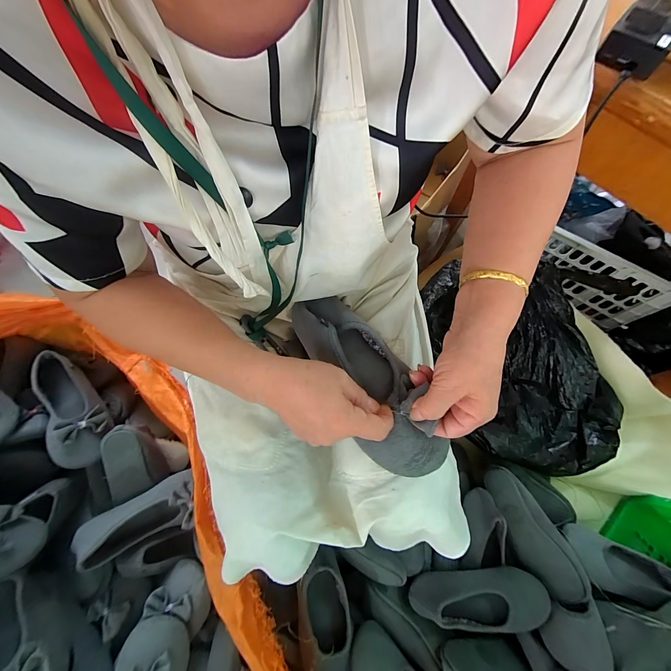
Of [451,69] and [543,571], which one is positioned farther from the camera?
[543,571]

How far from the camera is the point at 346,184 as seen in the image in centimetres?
21.0

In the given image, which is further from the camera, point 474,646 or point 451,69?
point 474,646

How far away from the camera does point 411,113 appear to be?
191mm

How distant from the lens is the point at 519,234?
0.862 ft

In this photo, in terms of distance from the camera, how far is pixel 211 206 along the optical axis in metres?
0.205

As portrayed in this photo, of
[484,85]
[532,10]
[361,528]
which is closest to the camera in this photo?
[532,10]

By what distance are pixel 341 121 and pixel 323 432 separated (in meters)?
0.229

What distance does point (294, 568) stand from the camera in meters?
0.340

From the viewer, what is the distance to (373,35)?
0.488 ft

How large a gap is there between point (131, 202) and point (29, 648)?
0.648 metres

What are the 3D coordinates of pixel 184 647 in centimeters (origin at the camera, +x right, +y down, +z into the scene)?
(-24.8, 51.3, 48.6)

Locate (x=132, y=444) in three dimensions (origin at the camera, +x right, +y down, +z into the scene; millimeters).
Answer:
(-369, 198, 536)

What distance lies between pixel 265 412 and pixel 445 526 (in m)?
0.234

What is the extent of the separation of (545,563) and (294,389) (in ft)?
2.181

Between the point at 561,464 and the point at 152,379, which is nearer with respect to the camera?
the point at 152,379

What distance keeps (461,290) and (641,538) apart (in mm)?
851

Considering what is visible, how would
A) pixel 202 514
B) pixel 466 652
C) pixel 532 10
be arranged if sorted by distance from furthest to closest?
pixel 466 652 > pixel 202 514 > pixel 532 10

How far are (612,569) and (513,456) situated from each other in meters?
0.263

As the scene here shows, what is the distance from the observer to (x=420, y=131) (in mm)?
196

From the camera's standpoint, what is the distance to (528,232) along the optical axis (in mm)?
261

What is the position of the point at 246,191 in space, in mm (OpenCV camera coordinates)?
(-62, -100, 204)

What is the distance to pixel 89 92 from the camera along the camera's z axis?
0.510ft
